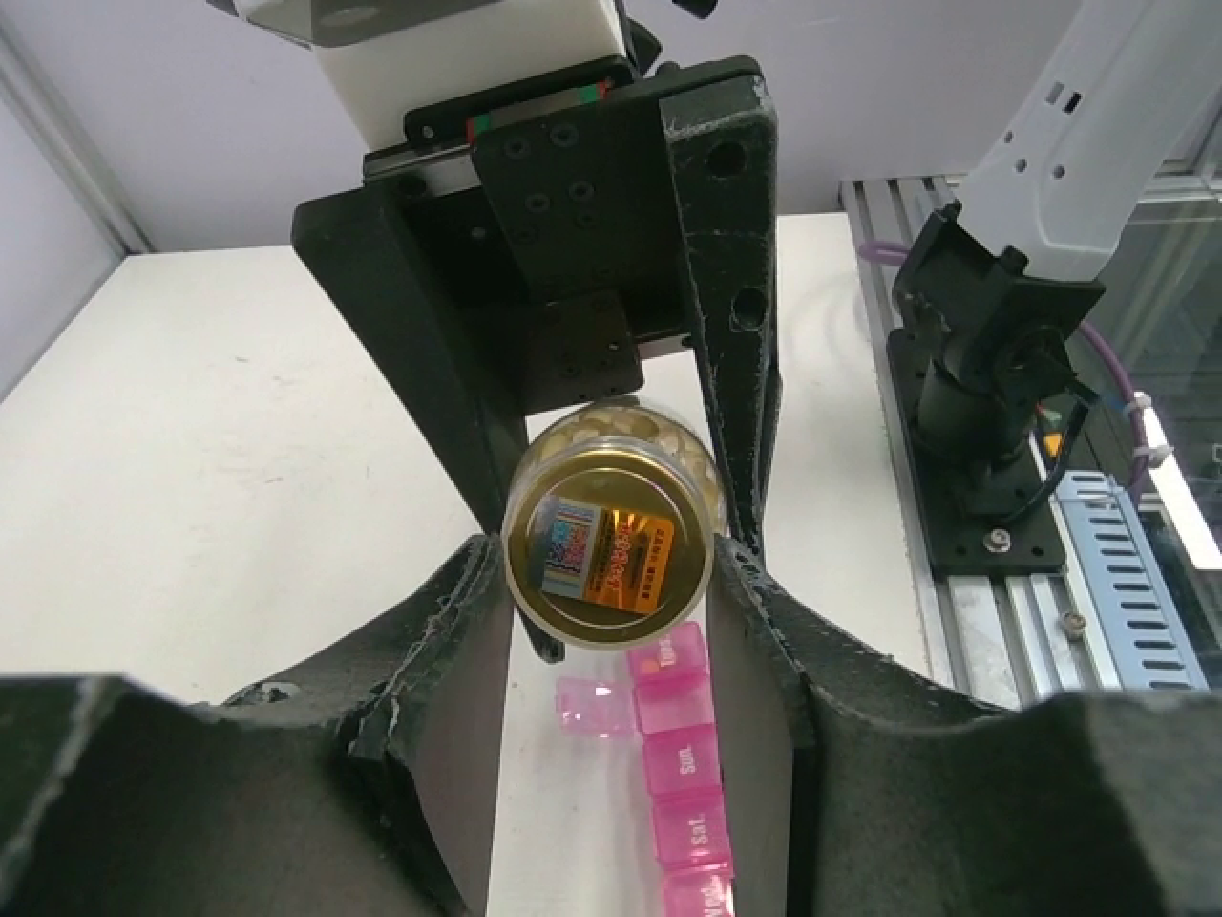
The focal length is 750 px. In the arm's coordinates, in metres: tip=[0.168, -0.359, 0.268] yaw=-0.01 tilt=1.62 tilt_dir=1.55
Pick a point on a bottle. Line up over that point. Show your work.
Bottle: pixel (617, 501)
Spot straight below the gripper: (612, 556)
Gap right in the picture ≈ 0.004 m
Gap up in the picture ≈ 0.000 m
Picture right, in the arm's axes = (cos(yaw), sin(yaw)) = (cos(-0.01), sin(-0.01)) = (1.000, -0.010)
Picture up, in the arm's axes = (-sin(yaw), cos(yaw)) = (0.010, 1.000)
Move = gap right · picture right + gap up · picture up = 0.004 · (1.000, -0.010) + 0.000 · (0.010, 1.000) = (0.004, 0.000) m
New position = tip + move = (0.168, -0.359) + (0.004, 0.000) = (0.172, -0.359) m
Length of the move = √(0.004² + 0.000²) = 0.004 m
Lined up before the move (within 0.02 m)? 0.004 < 0.02, so yes
